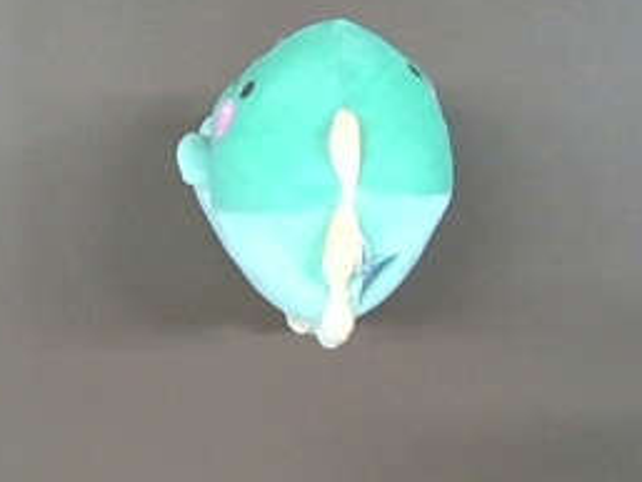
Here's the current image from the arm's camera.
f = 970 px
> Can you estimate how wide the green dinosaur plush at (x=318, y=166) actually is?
10.8 cm
